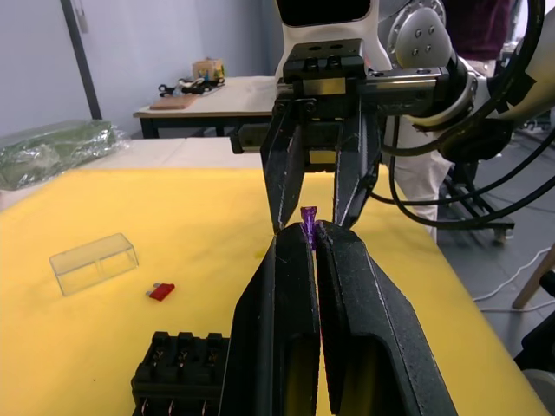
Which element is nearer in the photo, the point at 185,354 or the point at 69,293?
the point at 185,354

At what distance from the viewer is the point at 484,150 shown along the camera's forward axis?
310 mm

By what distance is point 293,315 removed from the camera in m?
0.062

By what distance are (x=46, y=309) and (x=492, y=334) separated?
33.8cm

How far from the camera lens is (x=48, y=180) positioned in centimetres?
59.6

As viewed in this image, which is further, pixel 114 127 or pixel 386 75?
pixel 114 127

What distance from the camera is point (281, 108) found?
0.164 metres

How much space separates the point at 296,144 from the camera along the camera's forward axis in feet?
0.519

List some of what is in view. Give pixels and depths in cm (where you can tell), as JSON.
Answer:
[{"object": "clear cover", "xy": [94, 263]}, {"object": "tiny purple fuse", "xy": [309, 225], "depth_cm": 9.6}, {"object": "red fuse", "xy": [160, 292], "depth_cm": 28.3}, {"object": "fuse box", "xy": [179, 372], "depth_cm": 18.3}]

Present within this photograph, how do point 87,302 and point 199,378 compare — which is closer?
point 199,378

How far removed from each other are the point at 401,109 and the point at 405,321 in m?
0.130

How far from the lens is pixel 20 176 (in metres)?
0.557

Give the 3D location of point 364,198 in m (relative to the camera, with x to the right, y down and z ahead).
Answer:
(0.034, -0.001, 0.129)

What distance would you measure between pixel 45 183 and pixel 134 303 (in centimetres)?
43.4

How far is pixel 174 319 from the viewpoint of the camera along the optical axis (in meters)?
0.258

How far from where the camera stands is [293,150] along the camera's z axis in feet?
0.493

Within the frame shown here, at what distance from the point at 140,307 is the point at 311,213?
225mm

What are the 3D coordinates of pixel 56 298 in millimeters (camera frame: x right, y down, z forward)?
(-186, 84, 288)
